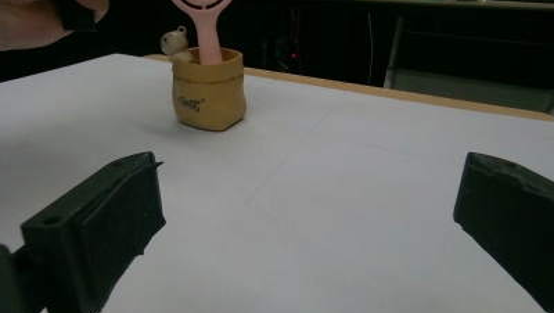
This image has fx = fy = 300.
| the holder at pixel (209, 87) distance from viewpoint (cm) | 31 |
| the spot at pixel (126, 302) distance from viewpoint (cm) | 17 |
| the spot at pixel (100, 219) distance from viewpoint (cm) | 6 |
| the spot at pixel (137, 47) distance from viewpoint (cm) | 136 |
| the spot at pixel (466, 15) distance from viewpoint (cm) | 94 |
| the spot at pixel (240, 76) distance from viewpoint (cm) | 33 |
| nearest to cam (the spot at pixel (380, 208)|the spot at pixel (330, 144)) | spot at pixel (380, 208) |
